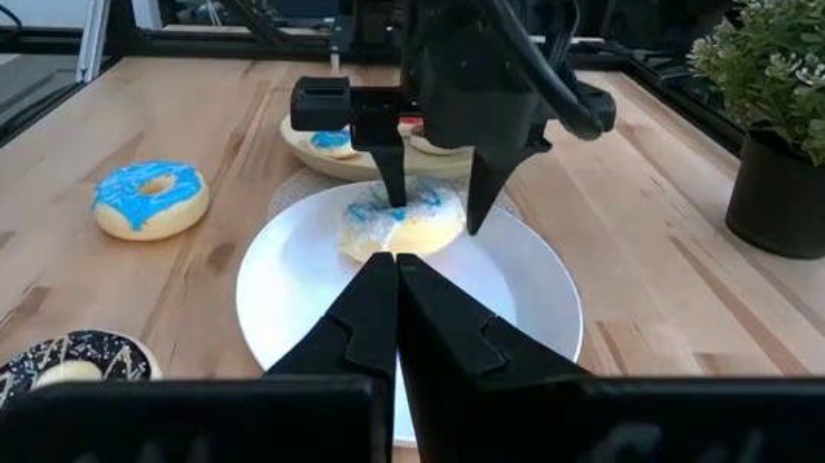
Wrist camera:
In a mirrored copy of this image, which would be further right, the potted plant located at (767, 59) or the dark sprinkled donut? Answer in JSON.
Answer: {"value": "the dark sprinkled donut"}
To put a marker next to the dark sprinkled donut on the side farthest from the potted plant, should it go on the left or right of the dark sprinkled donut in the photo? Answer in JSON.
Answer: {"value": "left"}
